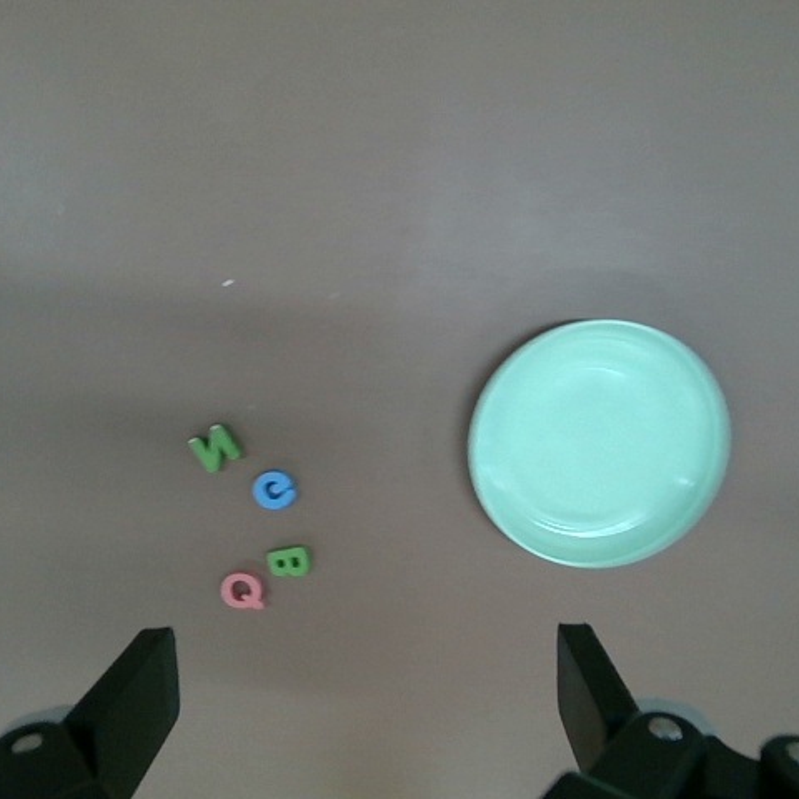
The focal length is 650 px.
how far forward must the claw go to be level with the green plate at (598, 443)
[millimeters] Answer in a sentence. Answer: The remaining forward travel before the fingers are even with the green plate at (598, 443) is 357 millimeters.
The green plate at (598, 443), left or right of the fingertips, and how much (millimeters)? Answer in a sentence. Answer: The left/right displacement of the green plate at (598, 443) relative to the tool tip is 167 millimeters to the right.
